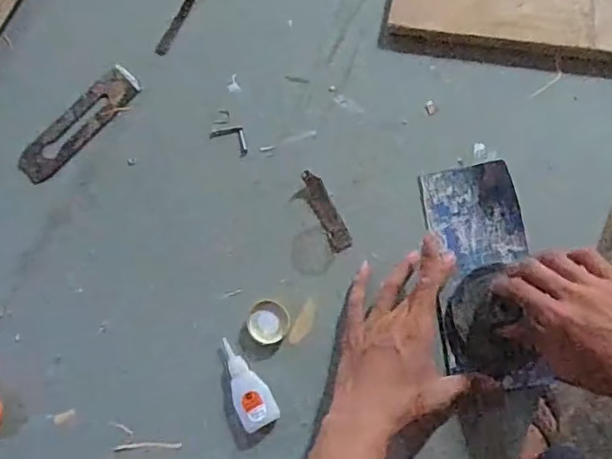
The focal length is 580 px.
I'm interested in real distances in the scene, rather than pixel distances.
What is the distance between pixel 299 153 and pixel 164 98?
0.157 metres

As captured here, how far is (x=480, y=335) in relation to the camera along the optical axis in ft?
1.687

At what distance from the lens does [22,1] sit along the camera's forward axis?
647 mm

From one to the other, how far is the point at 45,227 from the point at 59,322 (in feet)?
0.321

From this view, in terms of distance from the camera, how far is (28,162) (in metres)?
0.600

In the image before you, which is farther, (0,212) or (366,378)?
(0,212)

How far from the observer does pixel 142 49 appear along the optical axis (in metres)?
0.631

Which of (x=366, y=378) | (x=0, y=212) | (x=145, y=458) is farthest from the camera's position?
(x=0, y=212)

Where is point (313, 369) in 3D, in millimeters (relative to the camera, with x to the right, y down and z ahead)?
(7, 126, 532)

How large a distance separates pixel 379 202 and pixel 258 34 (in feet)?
0.750

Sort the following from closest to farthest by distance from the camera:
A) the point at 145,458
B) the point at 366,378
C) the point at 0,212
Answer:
the point at 366,378 → the point at 145,458 → the point at 0,212

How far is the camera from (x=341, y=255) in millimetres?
558

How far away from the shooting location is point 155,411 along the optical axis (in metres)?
0.540

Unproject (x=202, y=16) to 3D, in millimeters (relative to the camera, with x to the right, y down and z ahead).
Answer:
(-113, -233, 636)

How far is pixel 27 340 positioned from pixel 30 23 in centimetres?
33.9

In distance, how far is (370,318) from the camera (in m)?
0.502

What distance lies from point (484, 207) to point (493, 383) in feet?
0.526

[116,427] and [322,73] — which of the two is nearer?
[116,427]

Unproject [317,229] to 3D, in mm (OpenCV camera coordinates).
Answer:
(12, 0, 565)

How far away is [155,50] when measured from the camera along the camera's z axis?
630 mm

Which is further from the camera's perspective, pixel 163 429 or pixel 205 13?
pixel 205 13

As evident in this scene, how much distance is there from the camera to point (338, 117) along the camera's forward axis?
1.948 feet

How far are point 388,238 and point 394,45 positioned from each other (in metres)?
0.209
